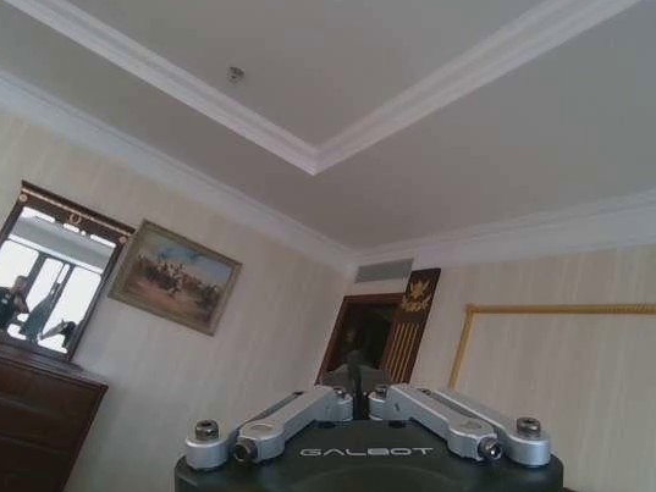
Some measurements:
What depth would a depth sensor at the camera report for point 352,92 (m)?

2.35 meters

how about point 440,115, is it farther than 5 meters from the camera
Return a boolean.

False

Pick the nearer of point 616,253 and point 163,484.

Point 616,253

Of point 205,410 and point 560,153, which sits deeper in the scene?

Point 205,410

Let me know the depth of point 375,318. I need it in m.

3.67 meters

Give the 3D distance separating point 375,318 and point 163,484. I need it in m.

1.92 meters

